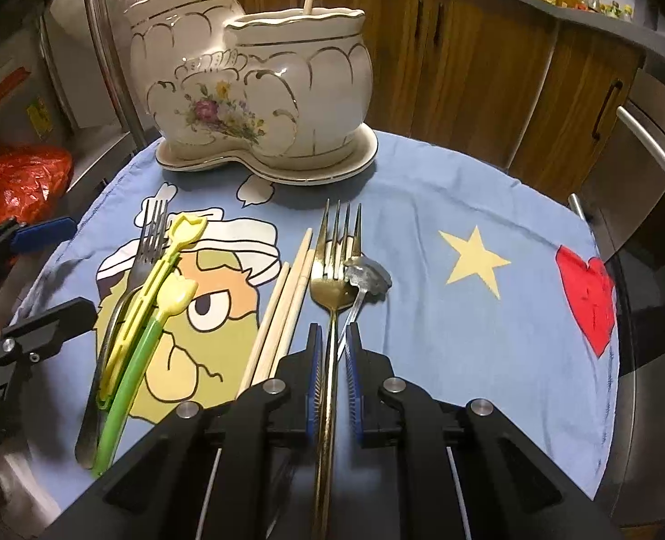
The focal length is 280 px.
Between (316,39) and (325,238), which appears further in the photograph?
(325,238)

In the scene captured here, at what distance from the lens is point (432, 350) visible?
0.127 m

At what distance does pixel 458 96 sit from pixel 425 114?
0.484 feet

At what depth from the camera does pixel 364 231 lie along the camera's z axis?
0.553 feet

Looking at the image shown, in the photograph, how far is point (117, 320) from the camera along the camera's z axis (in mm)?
129

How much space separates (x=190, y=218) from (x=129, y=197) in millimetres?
91

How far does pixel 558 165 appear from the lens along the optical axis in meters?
0.484

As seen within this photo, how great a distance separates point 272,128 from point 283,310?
98mm

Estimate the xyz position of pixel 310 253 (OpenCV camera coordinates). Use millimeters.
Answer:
(-12, -10, 160)

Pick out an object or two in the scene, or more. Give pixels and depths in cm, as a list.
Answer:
- small spoon (368, 276): 14.5 cm
- gold fork (334, 280): 14.6 cm
- cream ceramic boot-shaped holder (261, 90): 11.6 cm

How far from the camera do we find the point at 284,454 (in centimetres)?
10.1

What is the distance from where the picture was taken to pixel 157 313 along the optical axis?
13.5cm

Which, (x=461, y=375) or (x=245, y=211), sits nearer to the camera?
(x=461, y=375)

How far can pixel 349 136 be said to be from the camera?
6.32 inches

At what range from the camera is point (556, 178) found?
0.491m

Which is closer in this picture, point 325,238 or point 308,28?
point 308,28

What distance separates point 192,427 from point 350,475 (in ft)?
0.242

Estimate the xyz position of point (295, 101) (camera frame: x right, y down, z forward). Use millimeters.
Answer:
(-18, -84, 121)
